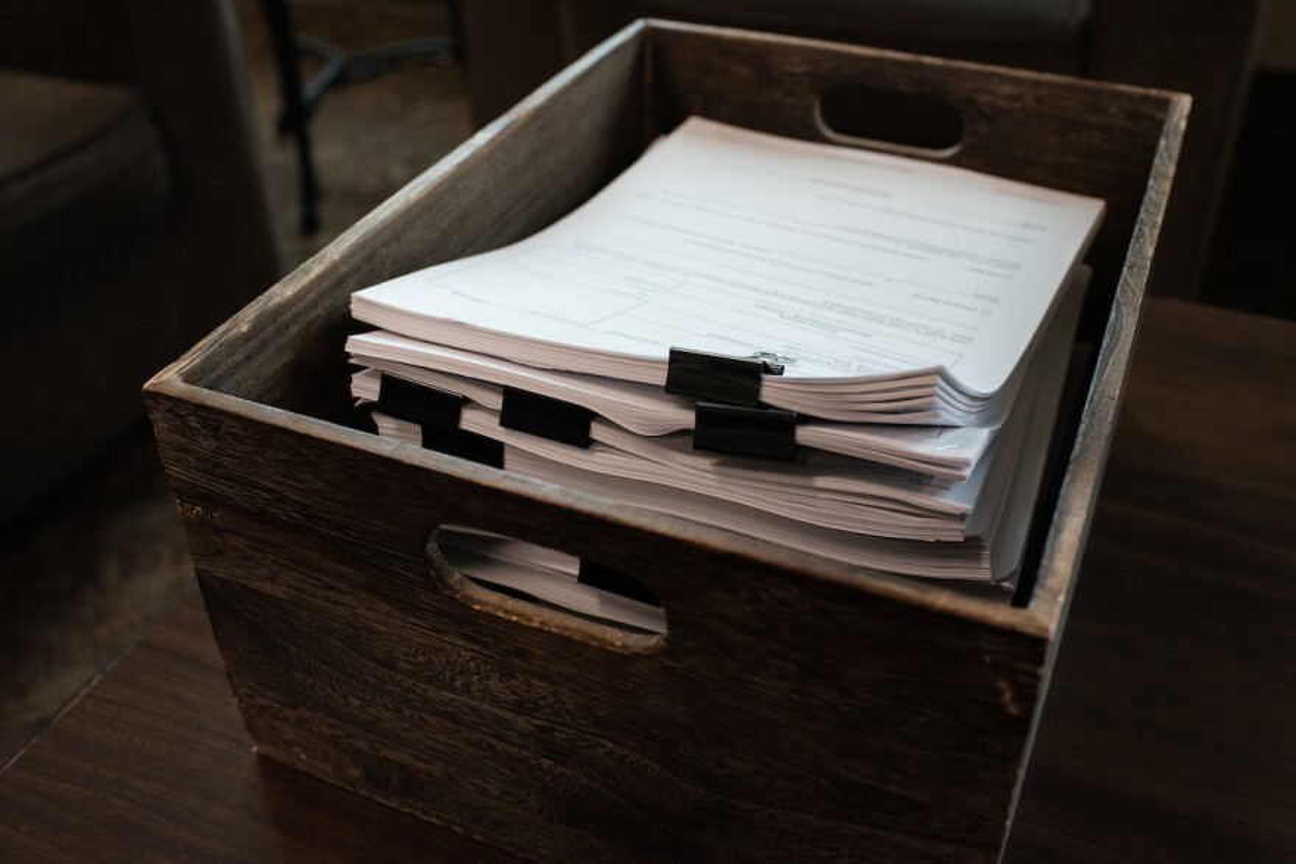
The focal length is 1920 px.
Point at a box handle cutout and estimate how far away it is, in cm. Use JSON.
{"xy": [545, 588], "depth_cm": 56.7}
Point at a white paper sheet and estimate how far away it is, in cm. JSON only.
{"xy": [770, 277], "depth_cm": 64.6}
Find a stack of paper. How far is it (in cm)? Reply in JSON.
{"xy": [818, 326], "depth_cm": 60.9}
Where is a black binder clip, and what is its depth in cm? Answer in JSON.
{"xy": [717, 377], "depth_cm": 55.1}
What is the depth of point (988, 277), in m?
0.653
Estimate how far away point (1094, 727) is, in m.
0.617
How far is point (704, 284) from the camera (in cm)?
63.6
